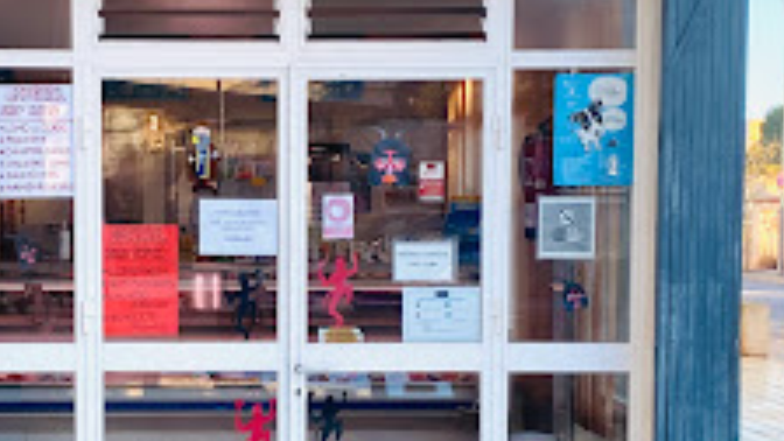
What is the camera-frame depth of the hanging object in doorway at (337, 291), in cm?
542.2
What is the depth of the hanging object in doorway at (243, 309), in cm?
540.6
